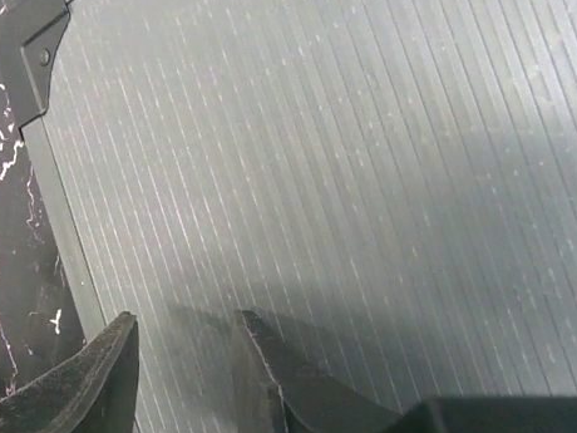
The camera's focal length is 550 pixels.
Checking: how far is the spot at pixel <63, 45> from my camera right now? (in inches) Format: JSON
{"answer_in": 6.6}

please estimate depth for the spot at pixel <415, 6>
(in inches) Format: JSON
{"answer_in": 5.1}

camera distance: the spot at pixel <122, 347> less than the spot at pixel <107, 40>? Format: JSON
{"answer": true}

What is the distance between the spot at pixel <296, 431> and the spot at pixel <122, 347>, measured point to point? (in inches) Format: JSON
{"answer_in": 2.2}

